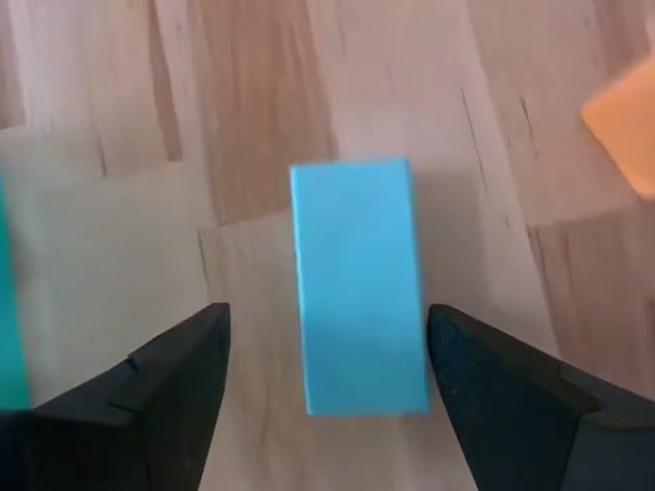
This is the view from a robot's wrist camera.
The distance separating the teal bar located at [360, 285] from the fingertips is 0.012m.
